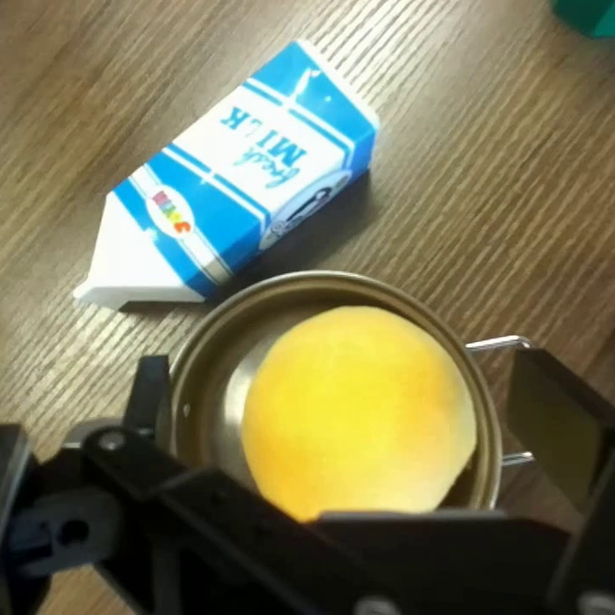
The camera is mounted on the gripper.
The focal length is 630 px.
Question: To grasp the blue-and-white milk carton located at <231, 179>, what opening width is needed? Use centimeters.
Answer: 4.4 cm.

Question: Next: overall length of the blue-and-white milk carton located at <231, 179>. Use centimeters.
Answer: 10.3 cm.

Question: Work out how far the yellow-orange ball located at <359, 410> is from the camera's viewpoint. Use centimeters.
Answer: 15.2 cm.

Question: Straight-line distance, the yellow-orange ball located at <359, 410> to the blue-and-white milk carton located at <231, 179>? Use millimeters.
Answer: 78 mm.

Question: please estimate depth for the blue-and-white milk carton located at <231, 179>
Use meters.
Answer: 0.186 m.

